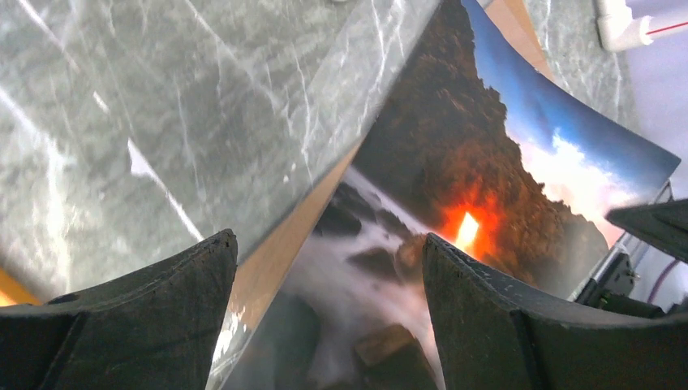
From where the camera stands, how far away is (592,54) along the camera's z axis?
44.8cm

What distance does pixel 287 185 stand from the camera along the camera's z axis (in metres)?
0.251

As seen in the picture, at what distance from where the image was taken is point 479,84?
1.115ft

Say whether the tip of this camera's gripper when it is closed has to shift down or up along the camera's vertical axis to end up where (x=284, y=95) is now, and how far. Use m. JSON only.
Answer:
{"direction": "up", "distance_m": 0.088}

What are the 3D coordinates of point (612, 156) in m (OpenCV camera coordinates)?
(0.283, -0.043, 0.363)

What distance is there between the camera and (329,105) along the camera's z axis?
0.863ft

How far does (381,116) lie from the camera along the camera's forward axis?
0.286 metres

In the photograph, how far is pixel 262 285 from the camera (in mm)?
246

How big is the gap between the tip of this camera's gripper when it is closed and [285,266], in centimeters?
11.4

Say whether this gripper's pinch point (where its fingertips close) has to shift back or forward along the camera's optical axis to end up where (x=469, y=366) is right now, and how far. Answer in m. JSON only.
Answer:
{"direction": "back", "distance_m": 0.057}

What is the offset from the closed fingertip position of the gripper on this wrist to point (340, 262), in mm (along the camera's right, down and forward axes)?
(4, 34, 126)

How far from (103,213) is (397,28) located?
252 mm

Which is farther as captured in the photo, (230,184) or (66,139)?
(230,184)

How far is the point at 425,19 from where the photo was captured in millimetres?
303

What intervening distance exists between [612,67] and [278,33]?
48.2 centimetres

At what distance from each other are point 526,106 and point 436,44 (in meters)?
0.132

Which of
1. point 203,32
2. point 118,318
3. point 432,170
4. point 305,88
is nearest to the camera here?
point 118,318

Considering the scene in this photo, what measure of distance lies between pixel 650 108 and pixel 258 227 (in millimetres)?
636

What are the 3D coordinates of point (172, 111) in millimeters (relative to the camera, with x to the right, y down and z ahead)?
(-103, -52, 210)

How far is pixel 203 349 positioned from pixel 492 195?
1.031 feet

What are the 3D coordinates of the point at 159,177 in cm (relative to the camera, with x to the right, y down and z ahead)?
(-11.1, -1.2, 21.0)

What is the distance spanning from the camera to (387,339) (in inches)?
11.99

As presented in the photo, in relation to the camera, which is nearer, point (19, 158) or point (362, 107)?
point (19, 158)

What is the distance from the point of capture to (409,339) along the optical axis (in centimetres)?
31.7

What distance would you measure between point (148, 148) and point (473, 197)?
0.279m

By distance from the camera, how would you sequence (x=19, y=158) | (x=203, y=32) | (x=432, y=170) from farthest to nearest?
(x=432, y=170) → (x=203, y=32) → (x=19, y=158)
